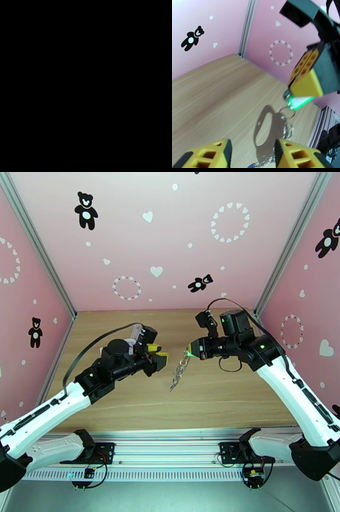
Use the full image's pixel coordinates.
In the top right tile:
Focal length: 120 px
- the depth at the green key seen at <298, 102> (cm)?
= 14.4
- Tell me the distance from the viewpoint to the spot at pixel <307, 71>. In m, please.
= 0.121
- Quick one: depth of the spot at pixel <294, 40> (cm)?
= 62.7
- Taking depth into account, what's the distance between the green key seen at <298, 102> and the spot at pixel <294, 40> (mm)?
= 589
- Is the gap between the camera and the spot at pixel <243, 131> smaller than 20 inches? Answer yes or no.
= Yes.
